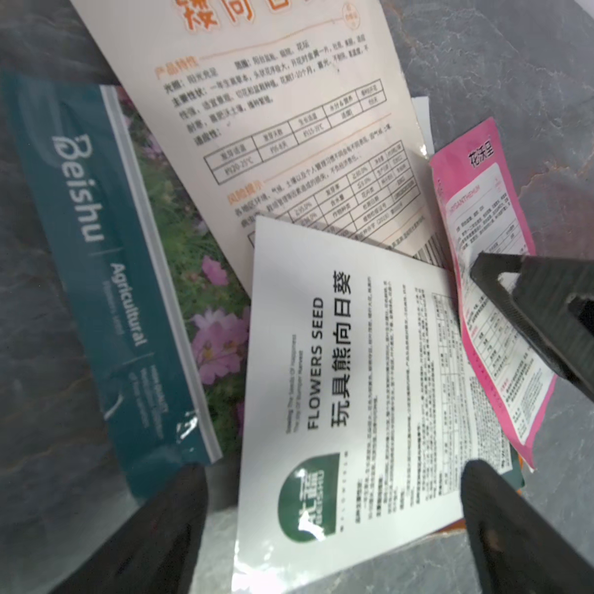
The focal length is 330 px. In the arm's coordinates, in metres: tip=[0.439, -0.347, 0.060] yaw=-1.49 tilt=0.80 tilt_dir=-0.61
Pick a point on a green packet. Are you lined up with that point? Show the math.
Green packet: pixel (160, 302)
Where the gripper would land, going straight down: (290, 456)
Gap right in the picture ≈ -0.042 m
Gap up in the picture ≈ 0.049 m
Picture right, in the arm's axes = (cos(yaw), sin(yaw)) = (cos(-1.49), sin(-1.49)) = (0.081, -0.997)
Picture up, in the arm's axes = (-sin(yaw), cos(yaw)) = (0.997, 0.081)
Move = gap right · picture right + gap up · picture up = -0.042 · (0.081, -0.997) + 0.049 · (0.997, 0.081) = (0.045, 0.046) m
Target = tip + move = (0.439, -0.347) + (0.045, 0.046) = (0.484, -0.301) m
Distance to move = √(0.045² + 0.046²) = 0.064 m
Lined up (within 0.02 m)? 0.064 ≥ 0.02, so no
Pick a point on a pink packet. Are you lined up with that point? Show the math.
Pink packet: pixel (483, 217)
Where the gripper would land, going straight down: (290, 456)
Gap right in the picture ≈ 0.127 m
Gap up in the picture ≈ 0.103 m
Picture right, in the arm's axes = (cos(yaw), sin(yaw)) = (cos(-1.49), sin(-1.49)) = (0.081, -0.997)
Picture up, in the arm's axes = (-sin(yaw), cos(yaw)) = (0.997, 0.081)
Move = gap right · picture right + gap up · picture up = 0.127 · (0.081, -0.997) + 0.103 · (0.997, 0.081) = (0.113, -0.118) m
Target = tip + move = (0.439, -0.347) + (0.113, -0.118) = (0.552, -0.465) m
Distance to move = √(0.113² + (-0.118)²) = 0.163 m
Lined up (within 0.02 m)? 0.163 ≥ 0.02, so no
